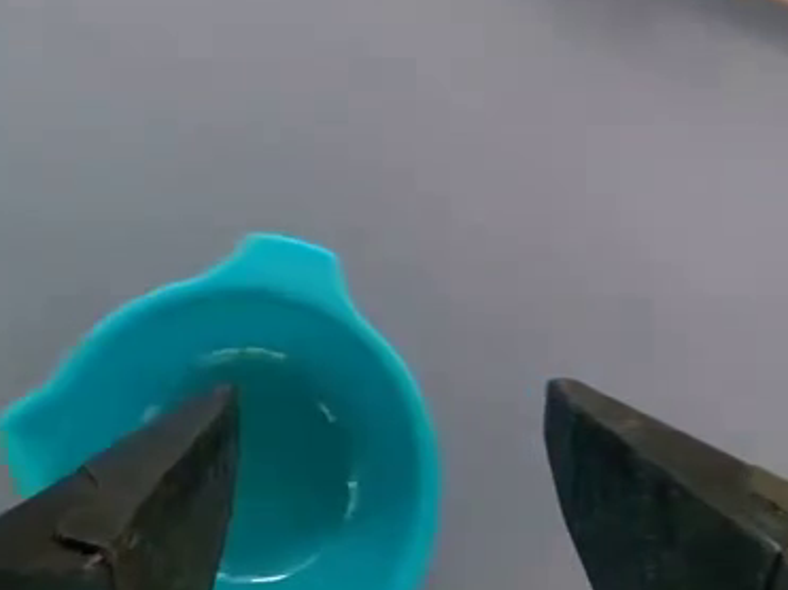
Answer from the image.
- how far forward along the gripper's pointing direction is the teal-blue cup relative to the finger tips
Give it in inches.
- About 1.1 inches, forward only.
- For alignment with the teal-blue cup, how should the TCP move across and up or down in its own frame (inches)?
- The move is 1.1 inches left and 0.2 inches up.
